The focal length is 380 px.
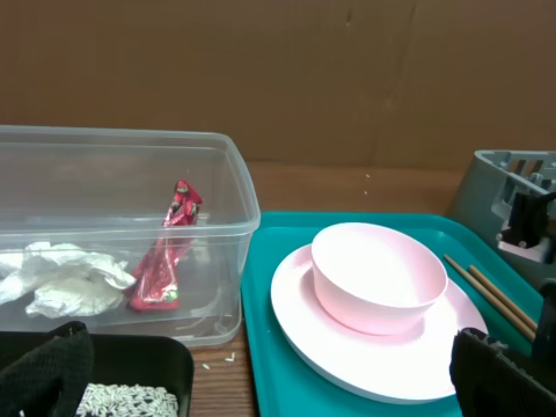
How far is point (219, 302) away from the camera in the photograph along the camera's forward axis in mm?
307

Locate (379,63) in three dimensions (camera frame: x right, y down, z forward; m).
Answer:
(0.157, -0.225, 0.583)

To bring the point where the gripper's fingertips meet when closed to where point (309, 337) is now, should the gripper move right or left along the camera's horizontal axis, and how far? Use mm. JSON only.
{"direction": "right", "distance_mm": 28}

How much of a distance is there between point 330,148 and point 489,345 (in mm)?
579

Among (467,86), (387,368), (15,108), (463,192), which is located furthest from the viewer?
(467,86)

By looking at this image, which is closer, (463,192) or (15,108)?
(463,192)

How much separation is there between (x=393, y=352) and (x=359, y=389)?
2.23 inches

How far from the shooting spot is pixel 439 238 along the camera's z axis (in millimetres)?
480

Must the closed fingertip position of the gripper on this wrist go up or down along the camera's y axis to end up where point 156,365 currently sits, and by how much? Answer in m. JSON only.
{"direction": "down", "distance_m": 0.070}

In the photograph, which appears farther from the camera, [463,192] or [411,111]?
[411,111]

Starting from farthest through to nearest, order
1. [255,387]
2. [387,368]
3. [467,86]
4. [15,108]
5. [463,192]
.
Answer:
[467,86]
[15,108]
[463,192]
[387,368]
[255,387]

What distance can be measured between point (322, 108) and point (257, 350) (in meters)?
0.425

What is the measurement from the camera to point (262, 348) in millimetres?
293

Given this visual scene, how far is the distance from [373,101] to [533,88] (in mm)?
289

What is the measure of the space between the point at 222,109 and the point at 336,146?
20.1cm

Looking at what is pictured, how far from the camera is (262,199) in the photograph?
0.521 metres

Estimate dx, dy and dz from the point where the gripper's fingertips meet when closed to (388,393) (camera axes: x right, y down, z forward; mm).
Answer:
(79, 94, 165)

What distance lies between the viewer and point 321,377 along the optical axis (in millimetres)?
283

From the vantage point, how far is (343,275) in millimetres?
366

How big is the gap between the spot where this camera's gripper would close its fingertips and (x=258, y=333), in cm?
22.3

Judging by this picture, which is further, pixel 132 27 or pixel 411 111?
pixel 411 111

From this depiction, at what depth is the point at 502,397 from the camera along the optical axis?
0.076 m

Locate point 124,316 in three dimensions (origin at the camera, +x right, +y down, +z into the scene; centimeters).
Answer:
(-11.9, 8.4, 29.0)

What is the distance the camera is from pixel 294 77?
57.2 centimetres

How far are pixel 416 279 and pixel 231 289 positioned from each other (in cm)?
17.7

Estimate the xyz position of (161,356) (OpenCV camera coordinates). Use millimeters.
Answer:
(-76, 96, 243)

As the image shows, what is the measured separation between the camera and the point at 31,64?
509 mm
